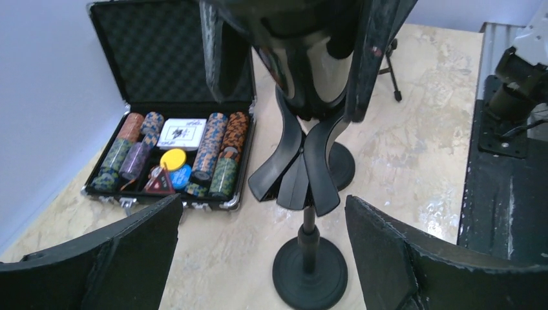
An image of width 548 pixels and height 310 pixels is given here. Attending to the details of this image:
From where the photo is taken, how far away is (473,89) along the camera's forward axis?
1.875 feet

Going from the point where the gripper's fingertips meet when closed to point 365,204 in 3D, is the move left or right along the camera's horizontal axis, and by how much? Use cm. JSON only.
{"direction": "right", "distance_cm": 4.8}

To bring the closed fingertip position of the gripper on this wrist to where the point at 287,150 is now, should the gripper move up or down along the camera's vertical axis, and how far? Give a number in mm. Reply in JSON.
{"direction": "up", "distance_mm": 29}

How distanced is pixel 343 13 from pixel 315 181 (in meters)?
0.094

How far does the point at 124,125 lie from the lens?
57.4 centimetres

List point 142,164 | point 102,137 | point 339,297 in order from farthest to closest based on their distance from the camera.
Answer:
point 102,137 > point 142,164 > point 339,297

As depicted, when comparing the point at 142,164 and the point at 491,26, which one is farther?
the point at 491,26

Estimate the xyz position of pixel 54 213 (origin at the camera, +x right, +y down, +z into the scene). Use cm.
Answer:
(-43.2, 10.8, 53.0)

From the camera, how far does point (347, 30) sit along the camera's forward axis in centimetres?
8.7

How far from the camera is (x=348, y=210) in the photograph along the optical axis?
142 mm

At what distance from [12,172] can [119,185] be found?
0.190m

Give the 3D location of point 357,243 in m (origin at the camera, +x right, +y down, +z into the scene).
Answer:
(0.036, 0.039, 0.126)

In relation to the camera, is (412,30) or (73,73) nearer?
(73,73)

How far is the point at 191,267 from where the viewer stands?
0.440 m

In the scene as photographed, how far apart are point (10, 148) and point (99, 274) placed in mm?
590

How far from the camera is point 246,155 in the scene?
0.518 m

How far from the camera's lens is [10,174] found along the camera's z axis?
1.627 feet

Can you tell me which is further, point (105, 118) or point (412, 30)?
point (412, 30)

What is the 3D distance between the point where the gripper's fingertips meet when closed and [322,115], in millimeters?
60

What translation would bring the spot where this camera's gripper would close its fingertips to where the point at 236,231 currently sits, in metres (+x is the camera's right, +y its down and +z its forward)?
(-0.063, 0.100, 0.317)

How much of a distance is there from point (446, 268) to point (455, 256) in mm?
14

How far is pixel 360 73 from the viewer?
3.21 inches

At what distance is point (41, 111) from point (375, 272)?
2.099 feet

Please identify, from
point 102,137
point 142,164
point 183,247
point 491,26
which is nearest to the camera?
point 183,247

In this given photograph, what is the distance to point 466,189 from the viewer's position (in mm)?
452

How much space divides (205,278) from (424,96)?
545 mm

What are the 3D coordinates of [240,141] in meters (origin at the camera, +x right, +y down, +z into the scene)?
(-0.071, -0.029, 0.523)
